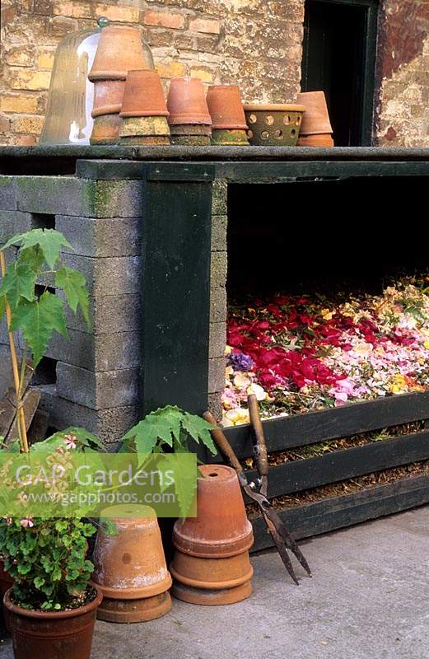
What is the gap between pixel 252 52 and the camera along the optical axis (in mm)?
6625

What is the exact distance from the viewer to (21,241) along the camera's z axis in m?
4.19

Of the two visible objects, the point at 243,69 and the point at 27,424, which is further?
the point at 243,69

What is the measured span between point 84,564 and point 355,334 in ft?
8.80

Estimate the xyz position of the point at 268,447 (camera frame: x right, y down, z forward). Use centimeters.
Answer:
(24, 54, 419)

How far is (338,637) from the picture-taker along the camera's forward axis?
350 cm

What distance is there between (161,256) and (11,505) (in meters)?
1.23

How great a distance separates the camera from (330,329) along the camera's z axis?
536cm

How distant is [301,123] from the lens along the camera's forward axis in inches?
190

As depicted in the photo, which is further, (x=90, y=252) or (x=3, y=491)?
(x=90, y=252)

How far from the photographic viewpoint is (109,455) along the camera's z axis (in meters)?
3.83

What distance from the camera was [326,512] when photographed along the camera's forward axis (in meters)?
4.51

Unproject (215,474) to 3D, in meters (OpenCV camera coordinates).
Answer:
(0.00, 0.61, 3.88)

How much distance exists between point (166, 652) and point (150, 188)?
5.94 ft

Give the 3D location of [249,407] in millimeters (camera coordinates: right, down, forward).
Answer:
(157, 346, 4102)

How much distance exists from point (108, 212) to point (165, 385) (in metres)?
0.76

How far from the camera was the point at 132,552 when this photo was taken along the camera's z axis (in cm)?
361

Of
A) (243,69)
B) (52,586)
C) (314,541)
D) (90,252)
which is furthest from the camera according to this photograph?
(243,69)

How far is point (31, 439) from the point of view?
13.0 ft

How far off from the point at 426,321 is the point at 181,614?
2.84 metres

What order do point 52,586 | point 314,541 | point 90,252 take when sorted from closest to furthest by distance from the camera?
1. point 52,586
2. point 90,252
3. point 314,541

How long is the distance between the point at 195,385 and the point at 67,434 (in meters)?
0.70

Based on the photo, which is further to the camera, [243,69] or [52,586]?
[243,69]
